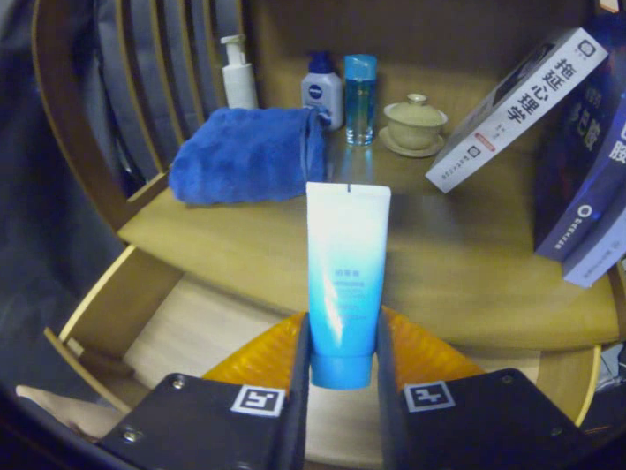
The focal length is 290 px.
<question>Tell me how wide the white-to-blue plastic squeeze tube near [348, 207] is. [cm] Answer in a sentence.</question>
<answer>The estimated width of the white-to-blue plastic squeeze tube near [348, 207] is 3.2 centimetres.</answer>
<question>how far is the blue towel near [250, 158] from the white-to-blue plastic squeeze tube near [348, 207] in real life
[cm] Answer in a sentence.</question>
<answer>The distance from the white-to-blue plastic squeeze tube near [348, 207] to the blue towel near [250, 158] is 18.4 centimetres.</answer>
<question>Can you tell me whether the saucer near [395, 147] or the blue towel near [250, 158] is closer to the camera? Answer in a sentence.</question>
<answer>Between the blue towel near [250, 158] and the saucer near [395, 147], the nearer to the camera turns out to be the blue towel.</answer>
